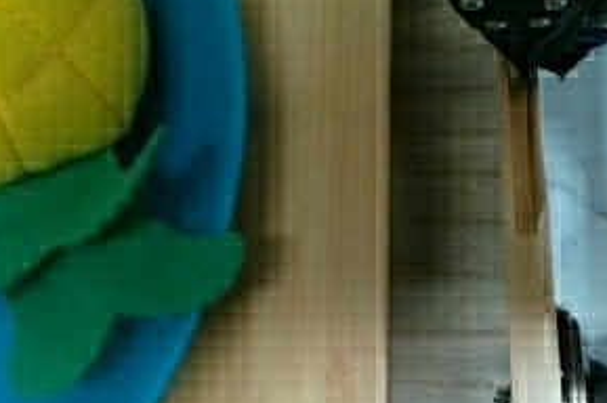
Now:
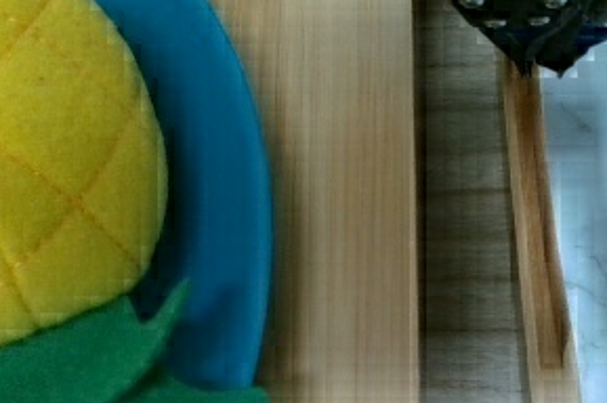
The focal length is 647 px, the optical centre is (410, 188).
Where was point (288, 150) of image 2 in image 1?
[269, 22]
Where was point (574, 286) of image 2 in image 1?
[557, 186]
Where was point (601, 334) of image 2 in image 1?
[581, 232]
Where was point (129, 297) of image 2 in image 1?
[112, 148]
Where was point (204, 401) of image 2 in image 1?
[183, 242]
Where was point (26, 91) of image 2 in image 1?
out of view
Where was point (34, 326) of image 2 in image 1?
[22, 169]
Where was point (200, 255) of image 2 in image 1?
[181, 115]
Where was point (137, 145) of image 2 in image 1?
[116, 3]
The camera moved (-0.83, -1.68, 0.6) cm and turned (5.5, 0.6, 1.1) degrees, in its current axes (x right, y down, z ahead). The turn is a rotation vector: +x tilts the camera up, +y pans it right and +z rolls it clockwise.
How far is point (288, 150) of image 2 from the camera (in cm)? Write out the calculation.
In image 1: (269, 22)
Lens distortion: small
Corrected for the turn = (269, 22) rotated by (-5.5, -0.6, -1.1) degrees = (262, 89)
Disparity in y = 89 - 150 = -61 px
Pixels from centre = 89 - 188 = -99 px
Depth = (focal length * move down - pixels from centre * move ahead) / disparity = (647 * (-1.68) - (-99) * 0.6) / (-61) = (-1086.96 - (-59.4)) / (-61) = -1027.56 / (-61) = 16.8 cm
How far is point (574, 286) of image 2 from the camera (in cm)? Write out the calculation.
In image 1: (557, 186)
Lens distortion: small
Corrected for the turn = (557, 186) rotated by (-5.5, -0.6, -1.1) degrees = (551, 245)
Disparity in y = 245 - 286 = -41 px
Pixels from centre = 245 - 188 = 57 px
Depth = (focal length * move down - pixels from centre * move ahead) / disparity = (647 * (-1.68) - 57 * 0.6) / (-41) = (-1086.96 - 34.2) / (-41) = -1121.16 / (-41) = 27.3 cm
